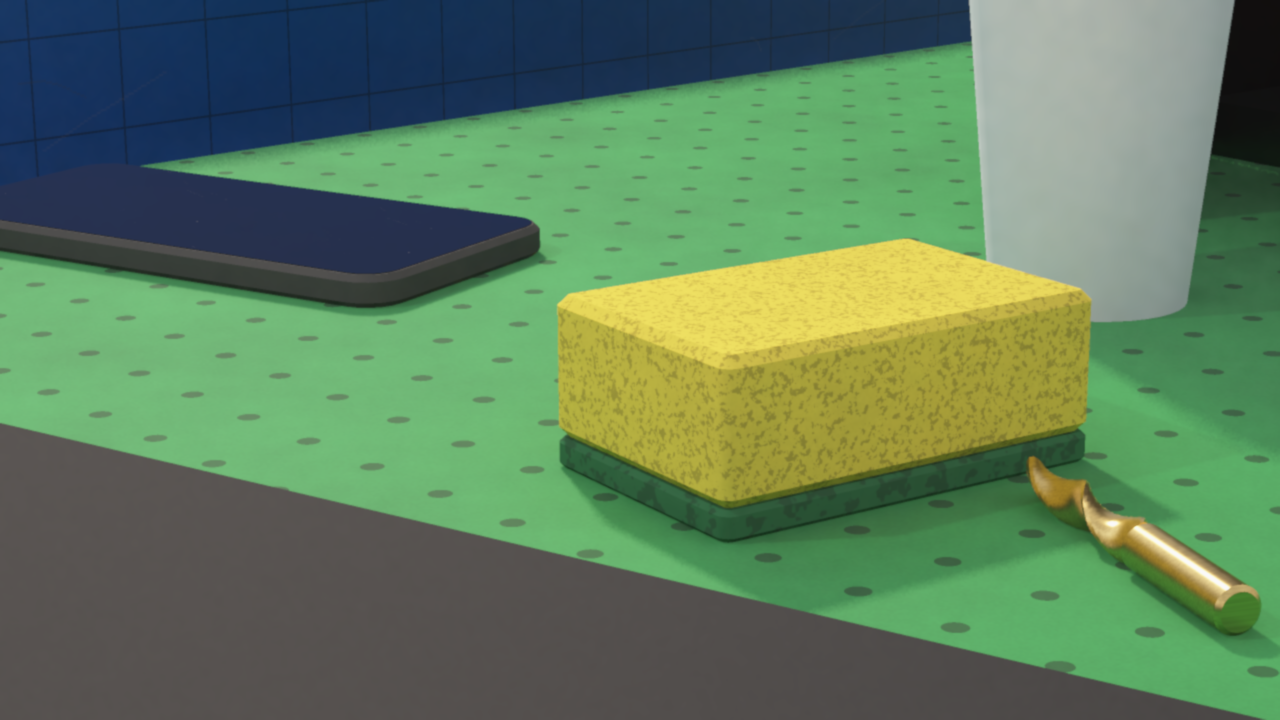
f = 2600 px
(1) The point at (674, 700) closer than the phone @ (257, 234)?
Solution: yes
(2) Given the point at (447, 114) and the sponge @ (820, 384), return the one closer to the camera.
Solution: sponge @ (820, 384)
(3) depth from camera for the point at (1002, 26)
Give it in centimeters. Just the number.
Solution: 58.4
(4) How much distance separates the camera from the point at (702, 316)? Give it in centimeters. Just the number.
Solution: 46.9
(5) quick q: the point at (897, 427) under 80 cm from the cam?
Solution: yes
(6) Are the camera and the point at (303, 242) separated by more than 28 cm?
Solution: yes
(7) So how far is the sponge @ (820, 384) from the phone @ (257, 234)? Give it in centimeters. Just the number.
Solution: 23.5
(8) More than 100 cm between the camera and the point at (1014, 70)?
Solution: no
